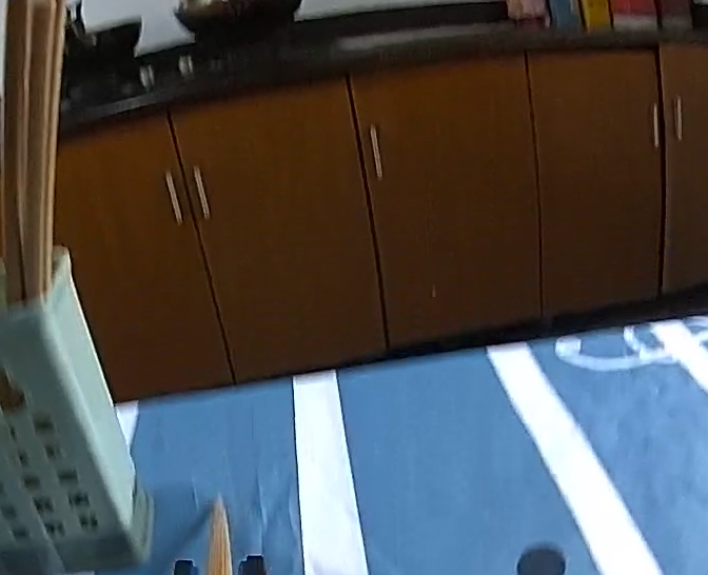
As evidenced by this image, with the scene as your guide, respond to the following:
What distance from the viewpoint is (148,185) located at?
133.6cm

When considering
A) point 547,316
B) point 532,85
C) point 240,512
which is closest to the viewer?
point 240,512

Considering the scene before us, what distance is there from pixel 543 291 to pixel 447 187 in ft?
1.256

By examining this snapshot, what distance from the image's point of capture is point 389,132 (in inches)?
55.40

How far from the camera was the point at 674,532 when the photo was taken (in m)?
0.270

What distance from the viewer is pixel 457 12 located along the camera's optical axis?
6.136ft

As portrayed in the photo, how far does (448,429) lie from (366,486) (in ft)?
0.216

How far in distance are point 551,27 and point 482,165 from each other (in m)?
0.548

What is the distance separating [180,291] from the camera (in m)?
1.439

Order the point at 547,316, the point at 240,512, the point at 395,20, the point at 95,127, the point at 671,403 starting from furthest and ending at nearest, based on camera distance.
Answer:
1. the point at 395,20
2. the point at 547,316
3. the point at 95,127
4. the point at 671,403
5. the point at 240,512

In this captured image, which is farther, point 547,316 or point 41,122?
point 547,316

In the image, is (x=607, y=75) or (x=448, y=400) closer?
(x=448, y=400)

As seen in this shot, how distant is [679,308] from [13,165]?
74.69 inches

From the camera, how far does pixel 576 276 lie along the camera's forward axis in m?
1.633

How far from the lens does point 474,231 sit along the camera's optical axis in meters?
1.533

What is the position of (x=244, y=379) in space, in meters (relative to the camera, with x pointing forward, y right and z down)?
(1.556, -0.264, 0.223)

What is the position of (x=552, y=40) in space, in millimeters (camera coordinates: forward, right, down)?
(1398, 477, -584)

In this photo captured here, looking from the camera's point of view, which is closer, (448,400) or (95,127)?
(448,400)

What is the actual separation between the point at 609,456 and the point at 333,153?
115.1 cm

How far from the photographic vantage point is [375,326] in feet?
5.166

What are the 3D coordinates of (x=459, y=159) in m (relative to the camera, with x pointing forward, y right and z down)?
(1.459, 0.246, -0.295)

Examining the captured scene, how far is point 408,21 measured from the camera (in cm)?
185.6

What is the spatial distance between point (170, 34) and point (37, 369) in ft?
5.721
